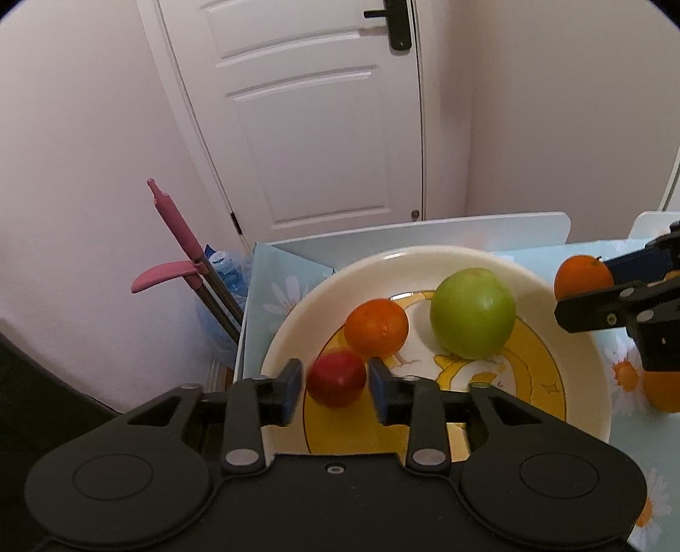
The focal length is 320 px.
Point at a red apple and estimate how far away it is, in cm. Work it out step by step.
Position in the image: (336, 380)
Edge pixels: (336, 350), (336, 407)
Apparent span = 407 - 350 = 57 px
Real span ≈ 2.9 cm
Distance from the camera = focal length × real span / apparent span = 320 × 2.9 / 57 = 16.3 cm
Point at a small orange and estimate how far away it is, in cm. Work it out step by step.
Position in the image: (376, 328)
Edge pixels: (351, 312), (403, 344)
Apparent span = √((403 - 351)² + (344 - 312)²) = 61 px
Real span ≈ 3.6 cm
Distance from the camera = focal length × real span / apparent span = 320 × 3.6 / 61 = 18.9 cm
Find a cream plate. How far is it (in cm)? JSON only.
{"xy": [548, 367], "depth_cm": 16.6}
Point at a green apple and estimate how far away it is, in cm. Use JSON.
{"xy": [473, 313], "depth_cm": 16.0}
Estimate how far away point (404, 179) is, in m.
1.124
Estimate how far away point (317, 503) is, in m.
0.048
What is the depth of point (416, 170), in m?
1.092
